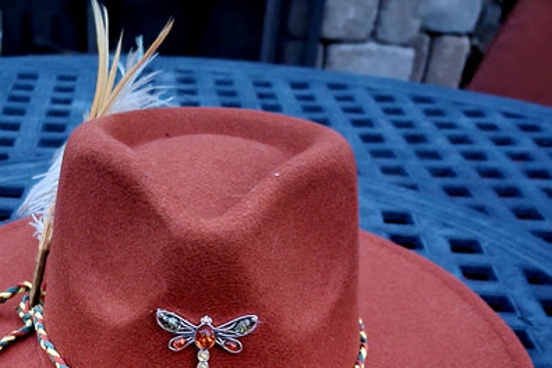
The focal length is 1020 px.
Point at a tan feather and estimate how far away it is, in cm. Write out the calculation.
Location: (96, 110)
Edge pixels: (32, 303), (169, 21)
Size in pixels = sqrt((169 - 32)^2 + (303 - 21)^2) = 314 px
True size: about 17.9 cm
Distance = focal length * true size / size in pixels = 1020 * 17.9 / 314 = 58.1 cm
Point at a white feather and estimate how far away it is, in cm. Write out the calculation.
Location: (123, 102)
Edge pixels: (23, 216), (155, 55)
Size in pixels = sqrt((155 - 23)^2 + (216 - 55)^2) = 208 px
True size: about 12.7 cm
Distance = focal length * true size / size in pixels = 1020 * 12.7 / 208 = 62.3 cm
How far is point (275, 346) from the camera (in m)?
0.491
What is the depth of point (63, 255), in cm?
51.3
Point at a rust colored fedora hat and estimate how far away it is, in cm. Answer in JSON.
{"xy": [229, 326], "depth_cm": 47.7}
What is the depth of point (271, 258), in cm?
47.7
